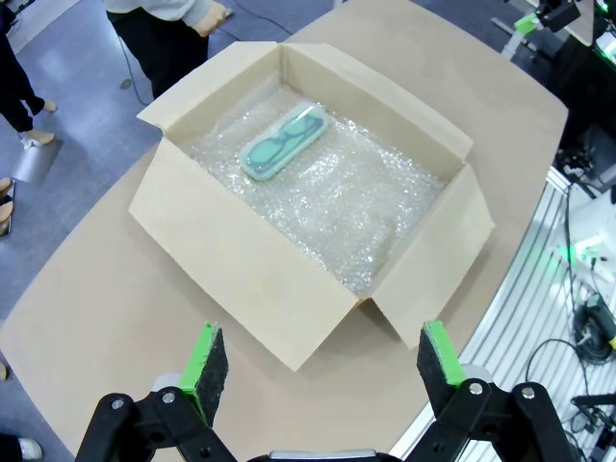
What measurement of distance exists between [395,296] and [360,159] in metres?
0.252

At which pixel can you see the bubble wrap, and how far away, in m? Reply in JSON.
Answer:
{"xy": [355, 213], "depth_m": 0.518}

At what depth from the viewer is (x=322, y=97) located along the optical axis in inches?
22.22

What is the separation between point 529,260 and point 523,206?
19.5cm

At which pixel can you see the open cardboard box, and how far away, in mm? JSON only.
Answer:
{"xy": [240, 280], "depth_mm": 429}

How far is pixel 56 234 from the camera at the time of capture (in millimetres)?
1399

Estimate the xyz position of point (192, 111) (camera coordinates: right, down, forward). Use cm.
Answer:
(-17.2, -18.8, 48.3)

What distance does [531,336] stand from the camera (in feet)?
2.026

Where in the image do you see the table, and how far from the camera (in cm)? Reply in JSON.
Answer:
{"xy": [115, 288], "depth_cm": 47.1}

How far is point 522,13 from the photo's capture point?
2270 mm

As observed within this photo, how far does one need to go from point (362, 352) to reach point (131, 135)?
1.657 m

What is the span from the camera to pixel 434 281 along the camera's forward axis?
43.1cm

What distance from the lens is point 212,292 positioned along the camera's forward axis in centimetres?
44.4

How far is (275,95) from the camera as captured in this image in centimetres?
58.8

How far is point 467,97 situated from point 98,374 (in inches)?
32.79

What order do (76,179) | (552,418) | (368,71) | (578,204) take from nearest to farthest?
(552,418) → (368,71) → (578,204) → (76,179)

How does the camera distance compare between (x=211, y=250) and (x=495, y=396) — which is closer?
(x=495, y=396)

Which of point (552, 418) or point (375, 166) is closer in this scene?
point (552, 418)

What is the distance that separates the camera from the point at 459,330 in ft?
1.567

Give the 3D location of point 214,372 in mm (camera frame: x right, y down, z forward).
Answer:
(-34, 49, 117)
